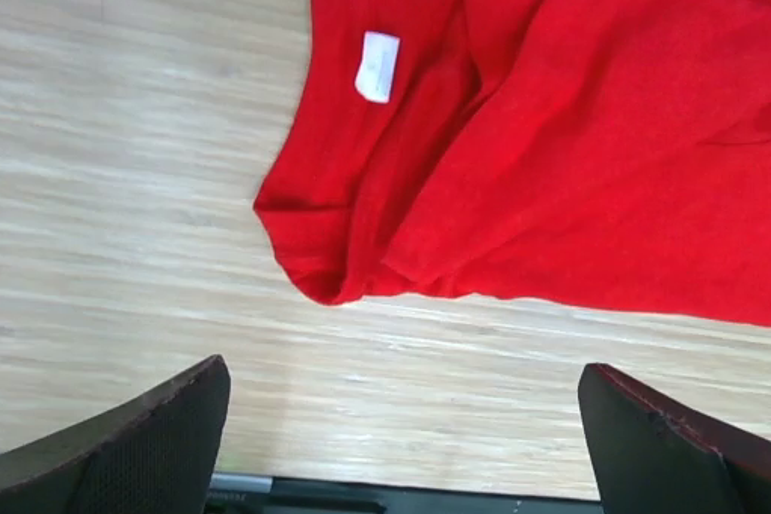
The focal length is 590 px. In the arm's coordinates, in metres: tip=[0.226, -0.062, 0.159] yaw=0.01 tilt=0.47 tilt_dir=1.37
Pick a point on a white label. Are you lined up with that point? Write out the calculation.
White label: at (376, 73)
Spot straight below the gripper: (379, 218)
Error right in the picture ≈ 0.001 m
Error up in the picture ≈ 0.064 m
Picture right, in the arm's axes = (cos(yaw), sin(yaw)) = (cos(0.01), sin(0.01)) = (1.000, 0.010)
Picture up, in the arm's axes = (-sin(yaw), cos(yaw)) = (-0.010, 1.000)
Move = error right × picture right + error up × picture up = 0.001 × (1.000, 0.010) + 0.064 × (-0.010, 1.000) = (0.000, 0.064) m
Target = tip + move = (0.226, -0.062) + (0.000, 0.064) = (0.226, 0.002) m
Distance to move = √(0.000² + 0.064²) = 0.064 m
Lined up (within 0.02 m)? 0.064 ≥ 0.02, so no
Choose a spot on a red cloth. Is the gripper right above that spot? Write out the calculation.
Red cloth: at (629, 121)
Spot straight below the gripper: (379, 218)
Error right in the picture ≈ 0.117 m
Error up in the picture ≈ 0.043 m
Picture right, in the arm's axes = (cos(yaw), sin(yaw)) = (cos(0.01), sin(0.01)) = (1.000, 0.010)
Picture up, in the arm's axes = (-sin(yaw), cos(yaw)) = (-0.010, 1.000)
Move = error right × picture right + error up × picture up = 0.117 × (1.000, 0.010) + 0.043 × (-0.010, 1.000) = (0.117, 0.044) m
Target = tip + move = (0.226, -0.062) + (0.117, 0.044) = (0.343, -0.018) m
Distance to move = √(0.117² + 0.044²) = 0.125 m
Lined up (within 0.02 m)? 0.125 ≥ 0.02, so no
